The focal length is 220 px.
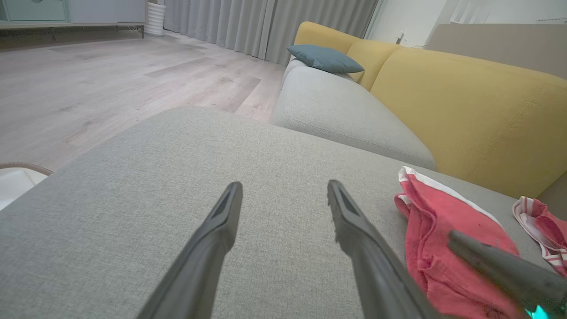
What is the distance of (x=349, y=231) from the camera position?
0.078 metres

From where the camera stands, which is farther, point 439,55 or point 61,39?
point 61,39

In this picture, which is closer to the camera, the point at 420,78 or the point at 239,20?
the point at 420,78

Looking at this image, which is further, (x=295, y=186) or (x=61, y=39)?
(x=61, y=39)

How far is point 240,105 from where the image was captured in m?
1.542

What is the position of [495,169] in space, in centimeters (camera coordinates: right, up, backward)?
(63.6, 0.0, -62.6)

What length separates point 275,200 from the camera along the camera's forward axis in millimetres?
269

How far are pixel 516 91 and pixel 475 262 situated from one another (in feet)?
2.190

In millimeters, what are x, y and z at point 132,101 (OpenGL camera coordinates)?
(-822, 368, -1160)

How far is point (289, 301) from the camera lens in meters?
0.184

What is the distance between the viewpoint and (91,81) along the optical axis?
1.216 meters

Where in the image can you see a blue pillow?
(325, 59)

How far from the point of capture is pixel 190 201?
237 millimetres

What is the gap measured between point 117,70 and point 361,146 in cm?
172.3

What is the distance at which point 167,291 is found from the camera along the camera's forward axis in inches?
2.19

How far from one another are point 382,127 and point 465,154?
0.267 m

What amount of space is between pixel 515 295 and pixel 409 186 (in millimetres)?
140

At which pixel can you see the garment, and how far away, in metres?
(442,231), 0.228 metres

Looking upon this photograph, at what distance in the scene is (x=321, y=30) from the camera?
256.6cm
